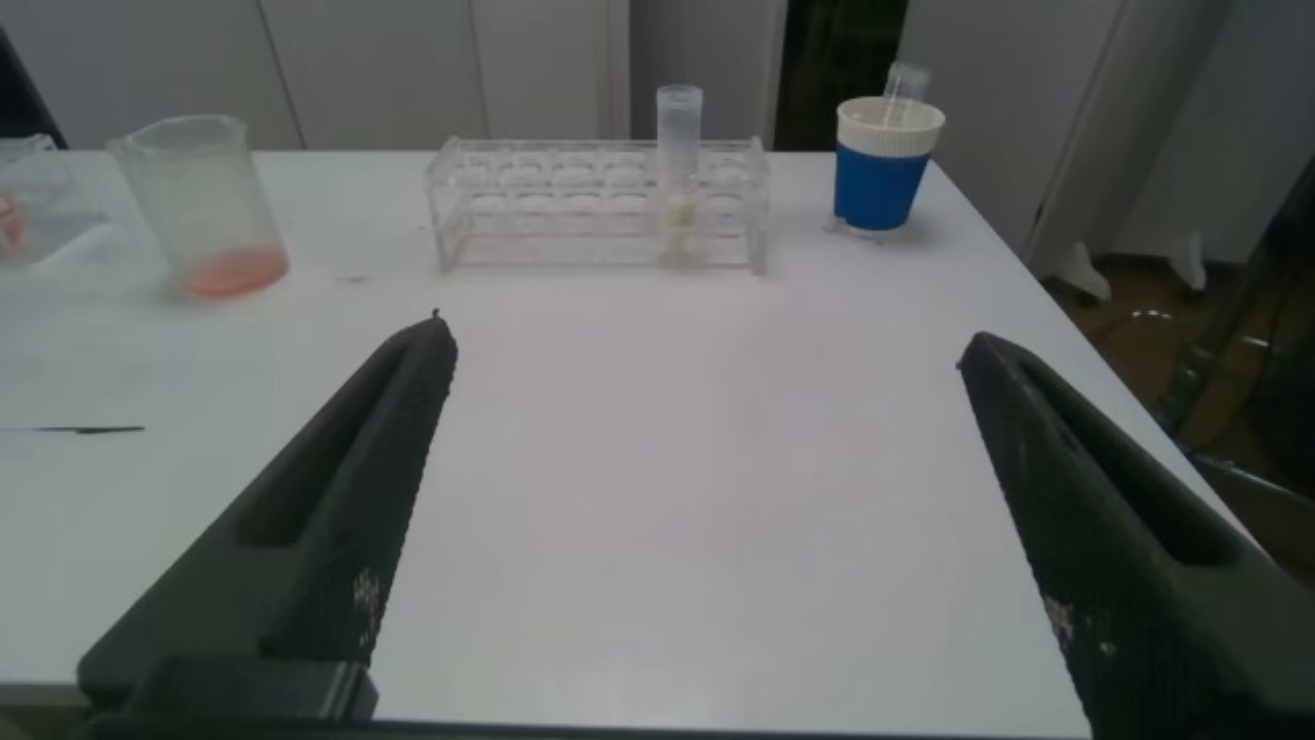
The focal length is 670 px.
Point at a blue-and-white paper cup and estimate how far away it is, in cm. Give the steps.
Pixel: (884, 153)
Opposite edges: (837, 163), (926, 165)
Span in pixels = √((926 - 837)² + (165 - 163)²) = 89 px
True span ≈ 6.4 cm
Distance from the camera = focal length · true span / span in pixels = 670 · 6.4 / 89 = 48.2 cm
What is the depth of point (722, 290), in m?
0.466
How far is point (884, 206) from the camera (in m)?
0.511
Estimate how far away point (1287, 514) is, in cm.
114.2
